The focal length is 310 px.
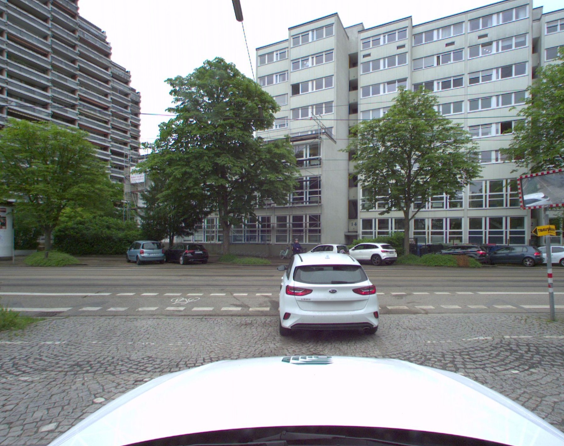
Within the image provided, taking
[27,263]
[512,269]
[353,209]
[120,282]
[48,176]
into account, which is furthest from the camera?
[353,209]

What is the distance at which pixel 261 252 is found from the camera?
3032cm

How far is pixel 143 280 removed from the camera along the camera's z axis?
1238 centimetres

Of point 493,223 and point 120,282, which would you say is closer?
point 120,282

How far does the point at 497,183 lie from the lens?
32.2m

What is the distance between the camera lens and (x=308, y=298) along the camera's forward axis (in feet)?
16.2

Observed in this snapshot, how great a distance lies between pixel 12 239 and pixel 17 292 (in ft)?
58.0

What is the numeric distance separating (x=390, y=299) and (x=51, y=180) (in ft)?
82.1

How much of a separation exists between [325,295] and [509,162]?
1316 inches

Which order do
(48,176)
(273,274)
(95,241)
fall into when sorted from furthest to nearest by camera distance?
1. (95,241)
2. (48,176)
3. (273,274)

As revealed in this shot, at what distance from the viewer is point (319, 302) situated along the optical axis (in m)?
4.89

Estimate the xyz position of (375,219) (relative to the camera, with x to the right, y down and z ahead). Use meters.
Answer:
(10.61, -0.36, 33.80)

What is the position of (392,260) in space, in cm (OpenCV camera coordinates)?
(771, 256, 2048)

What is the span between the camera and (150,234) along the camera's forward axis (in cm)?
2664

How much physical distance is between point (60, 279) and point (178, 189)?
1097 cm

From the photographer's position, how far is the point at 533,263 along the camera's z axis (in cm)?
1929

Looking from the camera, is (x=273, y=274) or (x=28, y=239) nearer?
(x=273, y=274)

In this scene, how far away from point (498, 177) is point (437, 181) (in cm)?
1171

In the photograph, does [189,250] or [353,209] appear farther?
[353,209]

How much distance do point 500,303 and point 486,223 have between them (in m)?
26.8

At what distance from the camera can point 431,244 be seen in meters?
32.0

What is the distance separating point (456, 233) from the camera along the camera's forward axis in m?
31.1

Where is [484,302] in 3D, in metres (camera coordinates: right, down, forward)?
(5.52, 2.14, 7.81)
